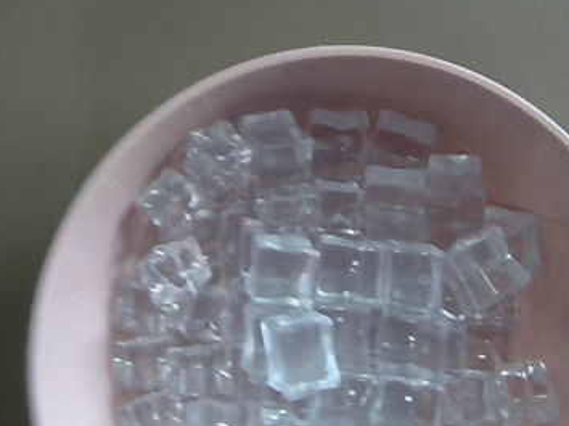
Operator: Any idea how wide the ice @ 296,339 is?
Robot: 2.4 centimetres
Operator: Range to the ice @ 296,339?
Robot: 27.4 centimetres
